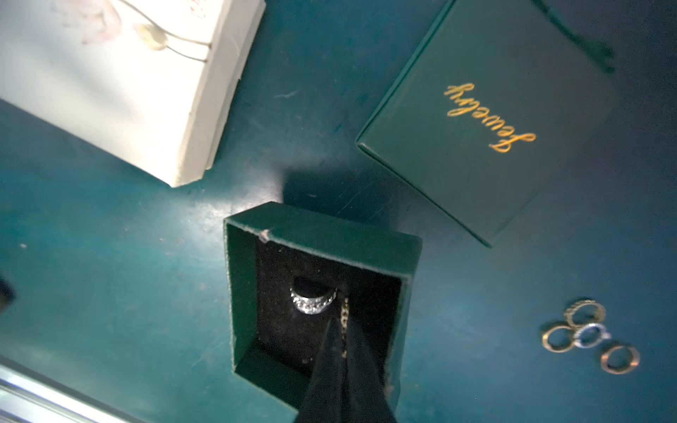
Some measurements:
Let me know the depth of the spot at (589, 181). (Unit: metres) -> 0.129
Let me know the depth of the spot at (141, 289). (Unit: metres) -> 0.155
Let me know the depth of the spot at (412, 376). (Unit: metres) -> 0.161
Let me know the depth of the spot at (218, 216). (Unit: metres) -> 0.142
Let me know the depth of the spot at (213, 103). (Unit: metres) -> 0.106
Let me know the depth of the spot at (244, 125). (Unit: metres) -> 0.130
